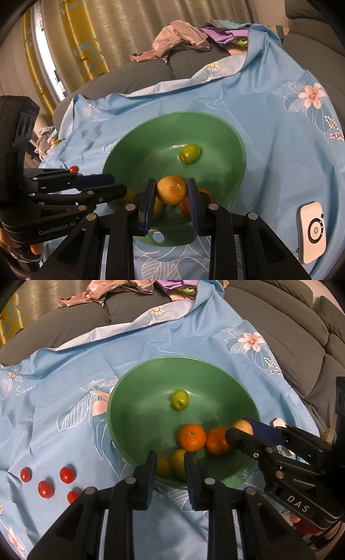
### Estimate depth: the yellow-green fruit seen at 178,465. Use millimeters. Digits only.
166

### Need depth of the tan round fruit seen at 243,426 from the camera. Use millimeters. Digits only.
126

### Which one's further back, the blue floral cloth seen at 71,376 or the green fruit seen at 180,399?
blue floral cloth

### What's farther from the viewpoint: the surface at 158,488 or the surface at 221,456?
surface at 221,456

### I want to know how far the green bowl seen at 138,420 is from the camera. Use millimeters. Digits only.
216

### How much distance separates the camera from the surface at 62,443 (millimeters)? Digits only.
179

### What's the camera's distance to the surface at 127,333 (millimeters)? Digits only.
390

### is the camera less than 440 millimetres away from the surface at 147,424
Yes

